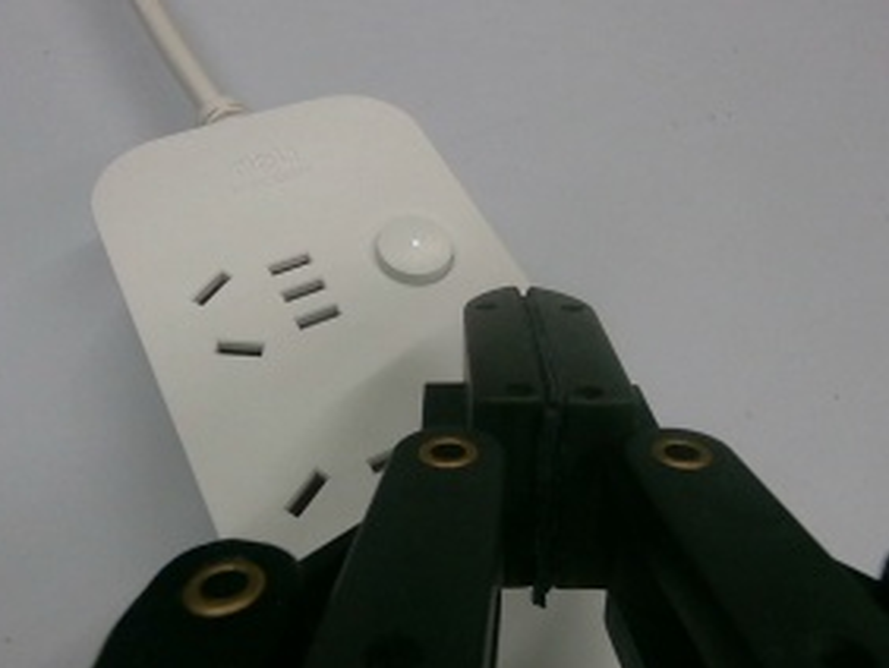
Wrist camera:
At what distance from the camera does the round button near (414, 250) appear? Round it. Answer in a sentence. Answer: Looking through the camera, the round button near (414, 250) is about 13 cm away.
